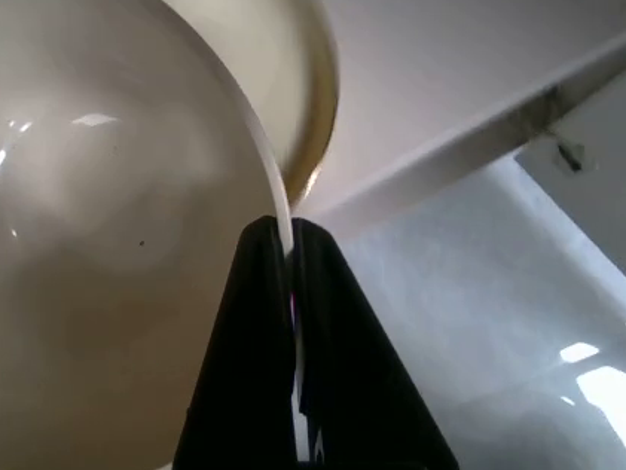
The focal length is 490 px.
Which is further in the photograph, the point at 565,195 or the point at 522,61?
the point at 565,195

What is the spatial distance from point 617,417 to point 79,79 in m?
0.65

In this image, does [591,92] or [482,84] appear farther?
[591,92]

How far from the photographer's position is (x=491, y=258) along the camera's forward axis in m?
0.61

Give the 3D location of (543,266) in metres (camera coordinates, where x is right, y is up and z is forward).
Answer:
(0.261, -0.037, 0.599)

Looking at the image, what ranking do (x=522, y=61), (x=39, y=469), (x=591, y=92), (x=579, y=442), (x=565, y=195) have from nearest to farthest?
(x=39, y=469)
(x=522, y=61)
(x=591, y=92)
(x=565, y=195)
(x=579, y=442)

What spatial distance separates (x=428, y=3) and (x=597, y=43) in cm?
6.7

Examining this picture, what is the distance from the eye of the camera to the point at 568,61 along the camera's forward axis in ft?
0.68

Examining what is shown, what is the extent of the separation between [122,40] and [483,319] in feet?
1.84

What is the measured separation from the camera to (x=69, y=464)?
0.475 feet

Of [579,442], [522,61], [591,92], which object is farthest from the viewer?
[579,442]

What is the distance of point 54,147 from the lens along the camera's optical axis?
0.17m

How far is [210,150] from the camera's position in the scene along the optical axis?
156mm

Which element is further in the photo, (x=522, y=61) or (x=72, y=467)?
(x=522, y=61)

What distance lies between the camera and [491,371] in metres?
0.61

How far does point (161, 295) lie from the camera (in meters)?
0.18

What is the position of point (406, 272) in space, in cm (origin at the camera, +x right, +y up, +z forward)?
(11.4, -4.7, 63.0)

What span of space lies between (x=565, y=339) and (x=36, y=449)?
1.922 ft

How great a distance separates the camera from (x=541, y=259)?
59.9cm

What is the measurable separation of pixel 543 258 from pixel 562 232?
3.5cm

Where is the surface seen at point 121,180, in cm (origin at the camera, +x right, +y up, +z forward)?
(-7.2, 2.0, 17.6)

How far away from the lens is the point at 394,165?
0.732ft
